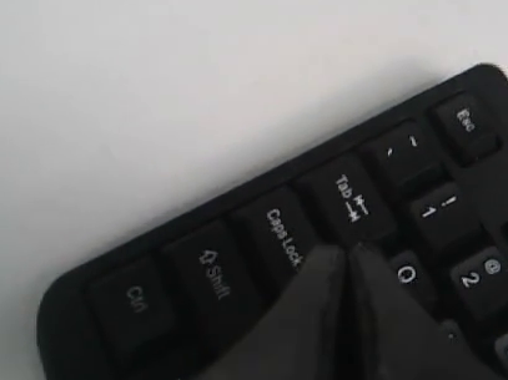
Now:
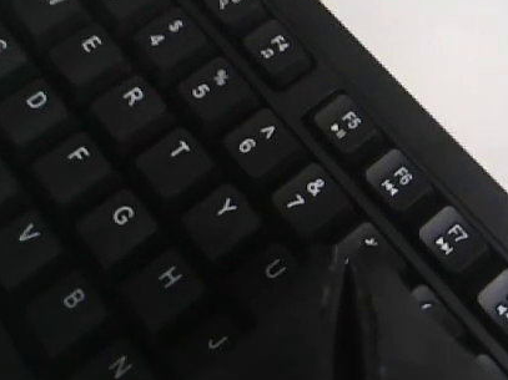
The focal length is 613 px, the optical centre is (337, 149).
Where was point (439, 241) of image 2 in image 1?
moved
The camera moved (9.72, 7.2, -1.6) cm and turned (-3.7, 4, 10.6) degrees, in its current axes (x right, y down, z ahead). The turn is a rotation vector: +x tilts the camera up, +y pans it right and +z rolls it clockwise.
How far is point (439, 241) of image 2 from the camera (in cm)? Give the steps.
Same point in image 1: it moved, so can't triangulate
Estimated depth ≈ 14.1 cm
